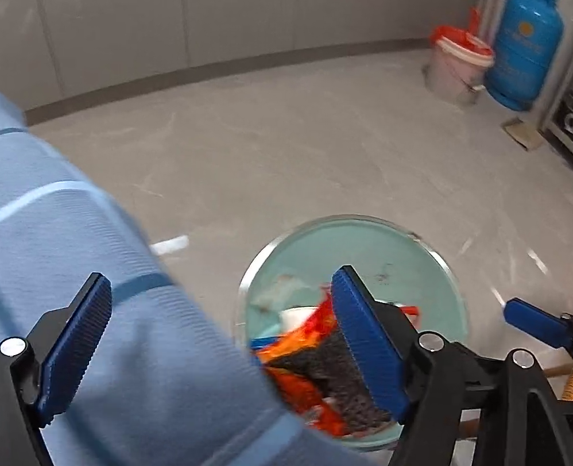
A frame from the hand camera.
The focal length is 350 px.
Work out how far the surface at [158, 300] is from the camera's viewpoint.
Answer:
Roughly 6.9 inches.
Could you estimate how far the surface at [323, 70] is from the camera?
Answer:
Close to 50.3 inches.
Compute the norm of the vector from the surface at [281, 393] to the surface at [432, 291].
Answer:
Straight line: 7.4 inches.
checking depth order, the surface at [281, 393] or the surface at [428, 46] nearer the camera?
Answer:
It looks like the surface at [281, 393] is nearer.
